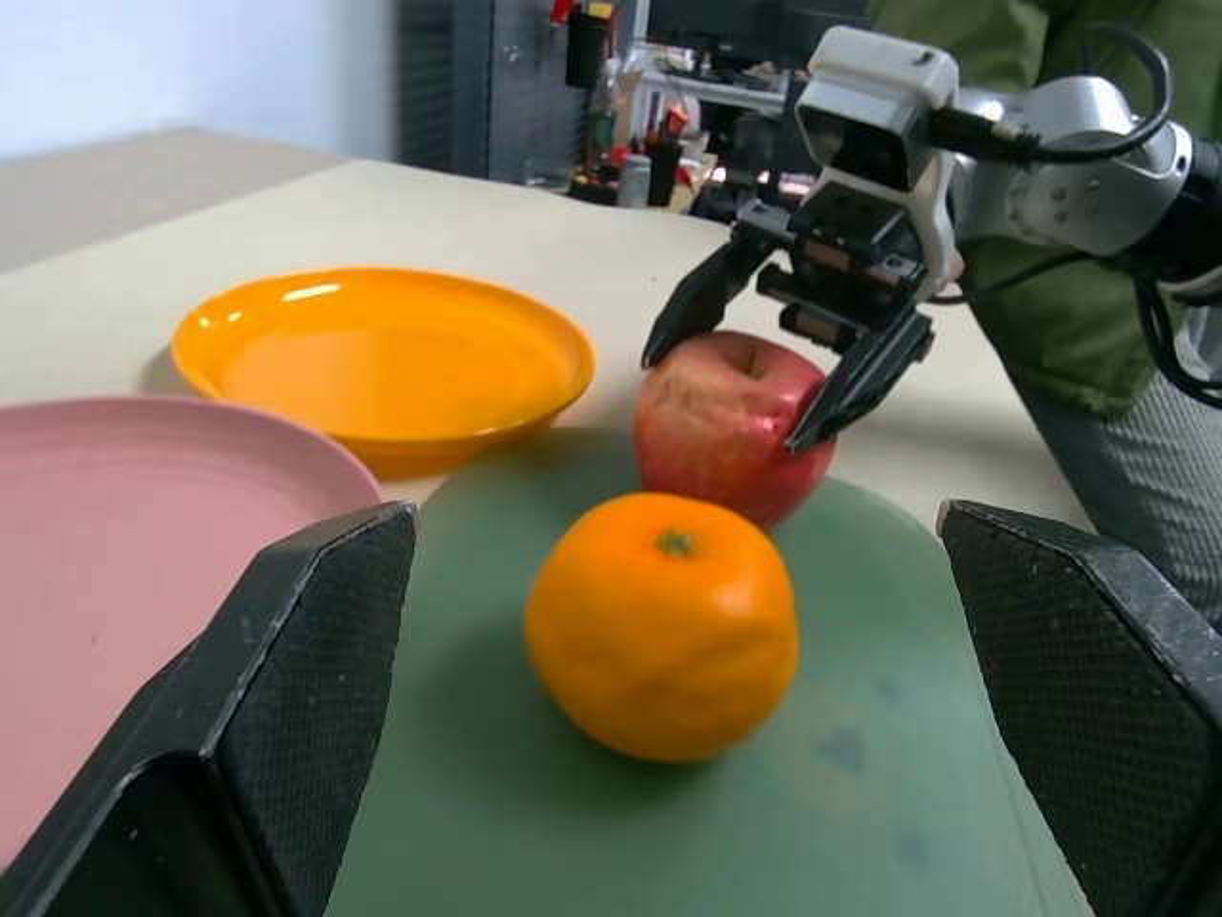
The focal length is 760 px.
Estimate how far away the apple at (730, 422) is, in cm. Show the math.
True span ≈ 7.4 cm
Opposite edges: (640, 391), (831, 457)
Span in pixels = √((831 - 640)² + (457 - 391)²) = 202 px
Depth = focal length × true span / span in pixels = 760 × 7.4 / 202 = 27.8 cm
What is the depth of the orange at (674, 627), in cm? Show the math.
True span ≈ 7.0 cm
Opposite edges: (526, 627), (795, 627)
Span in pixels = 795 - 526 = 269 px
Depth = focal length × true span / span in pixels = 760 × 7.0 / 269 = 19.8 cm
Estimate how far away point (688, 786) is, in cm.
19.5
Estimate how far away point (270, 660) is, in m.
0.06
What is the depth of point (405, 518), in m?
0.10
